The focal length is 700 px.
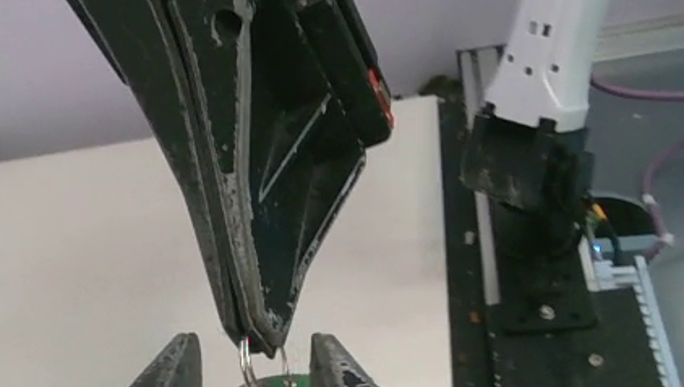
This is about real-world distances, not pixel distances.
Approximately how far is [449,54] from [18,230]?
1.878ft

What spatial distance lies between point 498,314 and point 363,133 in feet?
1.355

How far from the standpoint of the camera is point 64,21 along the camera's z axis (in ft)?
2.807

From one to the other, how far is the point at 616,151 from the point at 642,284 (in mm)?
165

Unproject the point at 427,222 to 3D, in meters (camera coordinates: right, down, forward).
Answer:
(0.081, 0.030, 0.701)

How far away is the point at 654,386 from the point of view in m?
0.528

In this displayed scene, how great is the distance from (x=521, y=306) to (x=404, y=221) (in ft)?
0.517

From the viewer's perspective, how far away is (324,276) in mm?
675

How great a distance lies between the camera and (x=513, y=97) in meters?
0.533

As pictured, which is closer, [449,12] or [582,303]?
[582,303]

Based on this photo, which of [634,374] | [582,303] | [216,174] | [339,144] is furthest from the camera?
[582,303]

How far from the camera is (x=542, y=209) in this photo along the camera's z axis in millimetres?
567

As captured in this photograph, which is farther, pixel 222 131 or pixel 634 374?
pixel 634 374

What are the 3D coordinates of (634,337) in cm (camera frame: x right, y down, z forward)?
(22.5, 11.3, 56.0)

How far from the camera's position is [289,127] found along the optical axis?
0.209m

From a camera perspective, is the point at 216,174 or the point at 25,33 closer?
the point at 216,174

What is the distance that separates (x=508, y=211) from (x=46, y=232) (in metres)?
0.539

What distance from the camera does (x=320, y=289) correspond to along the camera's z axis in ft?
2.176

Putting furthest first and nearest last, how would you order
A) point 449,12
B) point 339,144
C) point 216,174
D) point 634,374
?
point 449,12 > point 634,374 > point 339,144 > point 216,174

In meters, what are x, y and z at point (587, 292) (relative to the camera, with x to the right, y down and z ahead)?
(0.200, 0.083, 0.593)

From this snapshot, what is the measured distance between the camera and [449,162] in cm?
75.6

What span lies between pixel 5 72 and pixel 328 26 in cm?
83.7

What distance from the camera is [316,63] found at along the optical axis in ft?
0.679
